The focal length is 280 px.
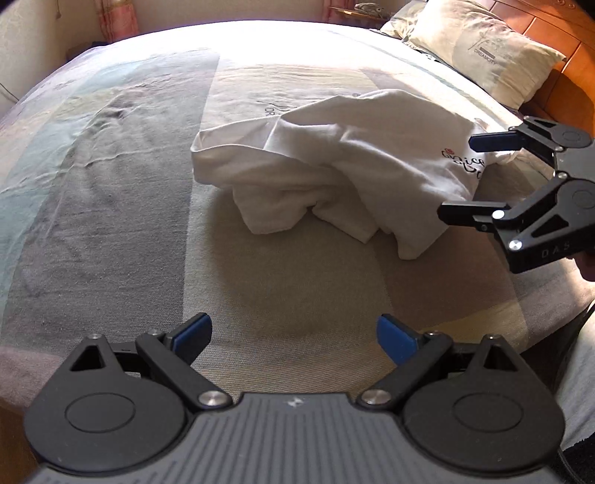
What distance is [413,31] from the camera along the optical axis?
92.5 cm

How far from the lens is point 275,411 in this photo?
0.054 m

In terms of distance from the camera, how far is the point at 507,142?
19.1 cm

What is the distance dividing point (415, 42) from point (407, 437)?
4.869 ft

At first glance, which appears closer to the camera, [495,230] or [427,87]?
[495,230]

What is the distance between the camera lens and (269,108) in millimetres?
402

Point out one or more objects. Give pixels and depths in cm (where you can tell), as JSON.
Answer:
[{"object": "wooden headboard", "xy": [557, 22]}, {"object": "pillow", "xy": [483, 48], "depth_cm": 62.1}, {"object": "white t-shirt", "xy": [345, 167], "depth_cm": 21.9}]

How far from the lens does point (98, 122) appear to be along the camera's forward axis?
36.6cm

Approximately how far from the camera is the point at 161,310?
0.671 ft

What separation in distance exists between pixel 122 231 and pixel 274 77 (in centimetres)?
43.8

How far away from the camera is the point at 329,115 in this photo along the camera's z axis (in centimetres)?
22.9

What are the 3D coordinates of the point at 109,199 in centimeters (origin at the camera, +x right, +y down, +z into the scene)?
(-21.5, -5.9, 26.4)

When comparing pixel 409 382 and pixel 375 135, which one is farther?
pixel 375 135

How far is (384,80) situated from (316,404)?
699 mm

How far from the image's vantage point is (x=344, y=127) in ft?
0.733

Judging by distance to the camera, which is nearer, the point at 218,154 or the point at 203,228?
the point at 218,154

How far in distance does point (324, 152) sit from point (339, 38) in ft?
3.176

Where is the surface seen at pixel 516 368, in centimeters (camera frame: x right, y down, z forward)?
(7.2, 3.8, 6.2)
